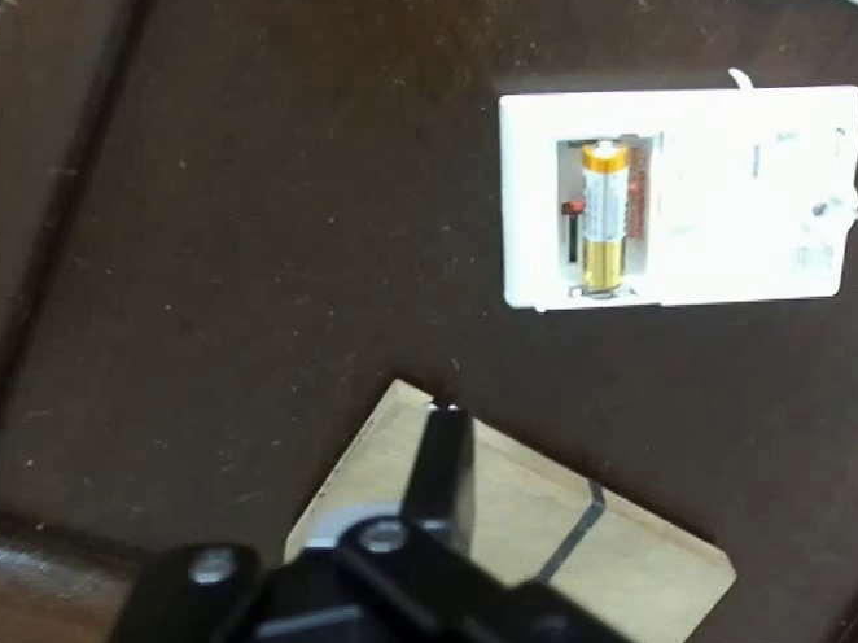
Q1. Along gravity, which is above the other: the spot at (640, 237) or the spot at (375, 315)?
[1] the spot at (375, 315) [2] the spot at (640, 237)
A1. 2

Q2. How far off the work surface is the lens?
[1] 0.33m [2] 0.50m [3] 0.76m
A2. 1

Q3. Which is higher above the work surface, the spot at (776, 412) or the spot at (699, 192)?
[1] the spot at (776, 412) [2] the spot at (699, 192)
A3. 2

